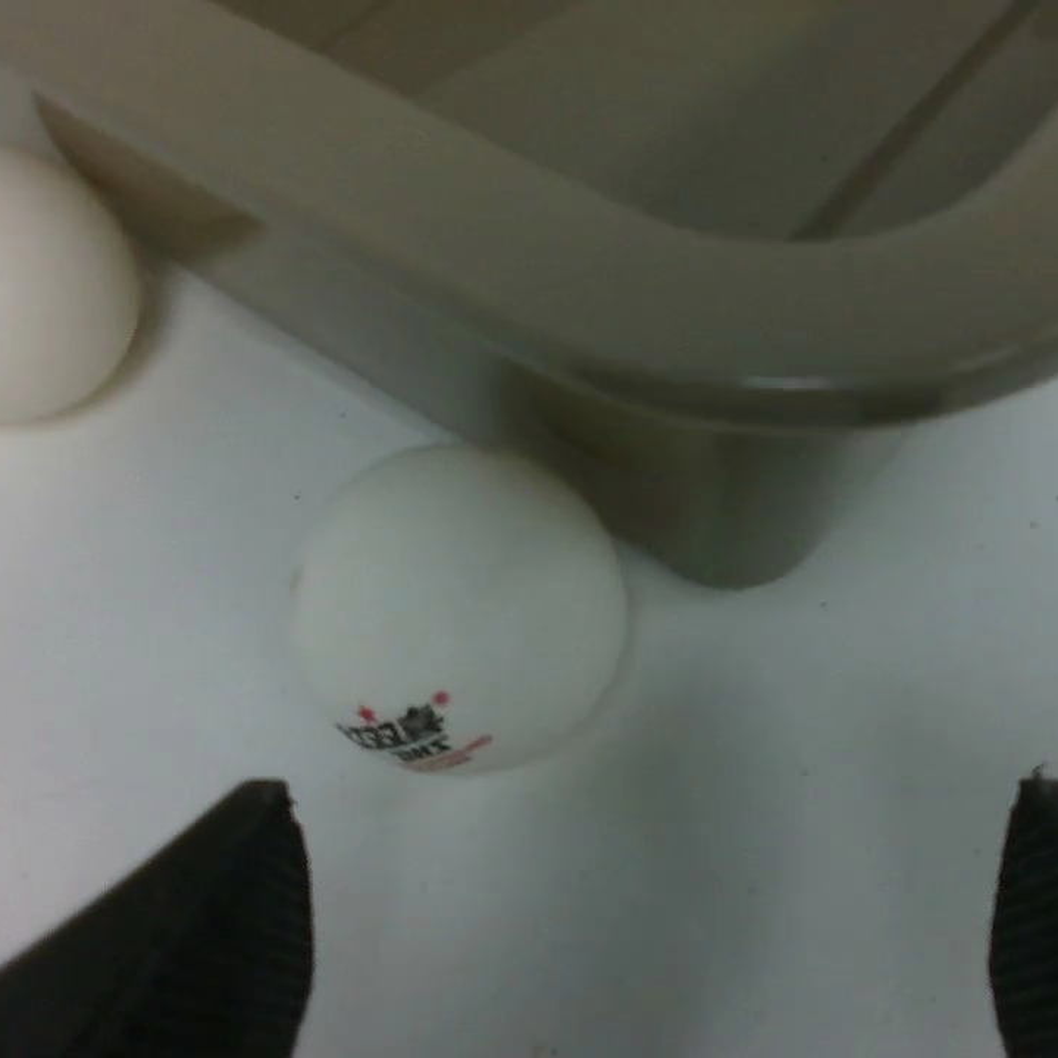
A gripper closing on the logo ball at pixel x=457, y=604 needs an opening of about 4 centimeters.
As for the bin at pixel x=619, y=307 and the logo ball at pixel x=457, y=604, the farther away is the logo ball.
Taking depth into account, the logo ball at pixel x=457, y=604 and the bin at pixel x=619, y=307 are 6 centimeters apart.
